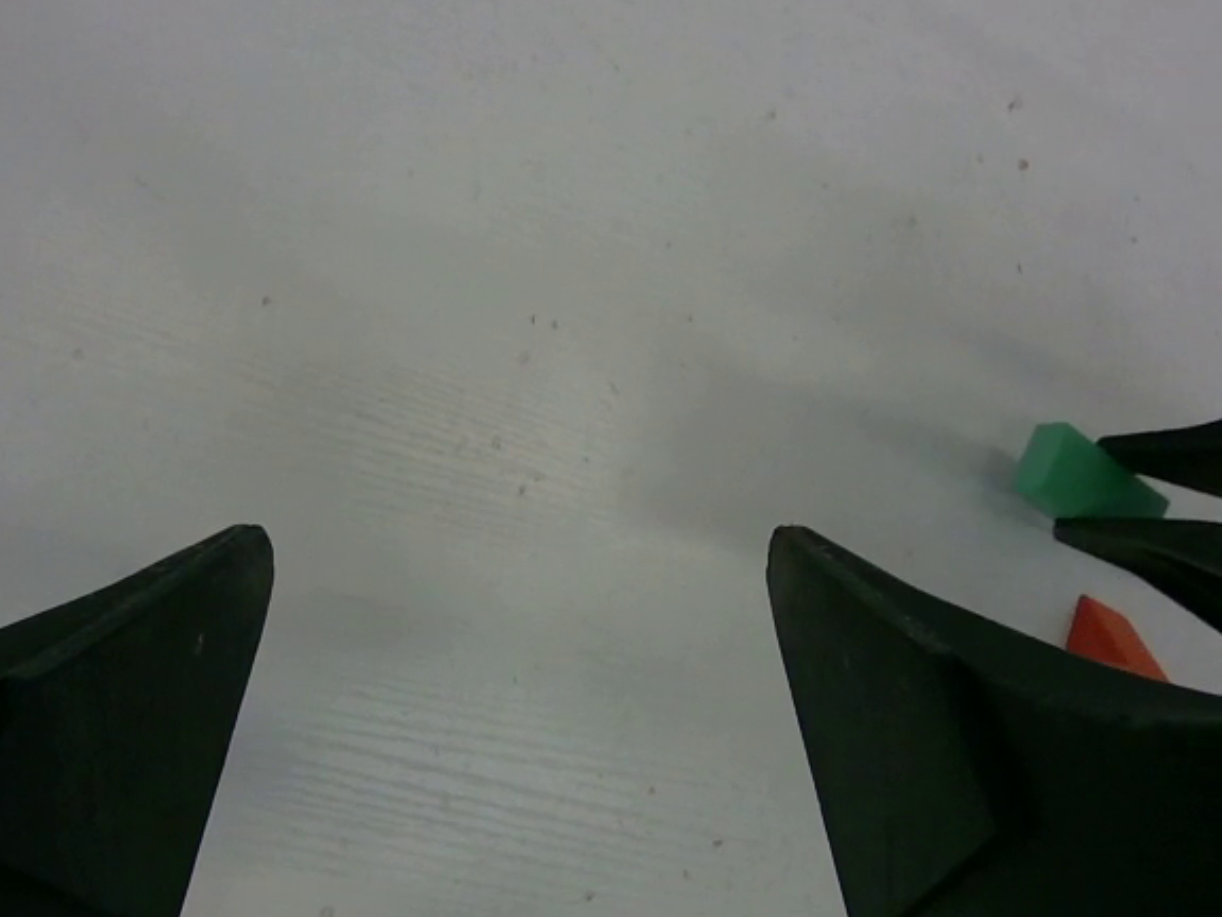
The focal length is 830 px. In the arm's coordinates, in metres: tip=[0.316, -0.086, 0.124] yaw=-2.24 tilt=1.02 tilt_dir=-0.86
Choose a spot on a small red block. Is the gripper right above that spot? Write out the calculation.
Small red block: at (1116, 637)
Going straight down, the gripper lands at: (408, 580)
Offset right in the image ≈ 0.295 m
Offset up in the image ≈ -0.025 m
Image right, in the arm's axes = (cos(yaw), sin(yaw)) = (cos(-2.24), sin(-2.24)) = (-0.620, -0.784)
Image up, in the arm's axes = (-sin(yaw), cos(yaw)) = (0.784, -0.620)
Move = offset right × image right + offset up × image up = 0.295 × (-0.620, -0.784) + (-0.025) × (0.784, -0.620) = (-0.202, -0.216) m
Goal = tip + move = (0.316, -0.086) + (-0.202, -0.216) = (0.114, -0.302) m
Distance to move = √((-0.202)² + (-0.216)²) = 0.296 m
Lined up (within 0.02 m)? 0.296 ≥ 0.02, so no
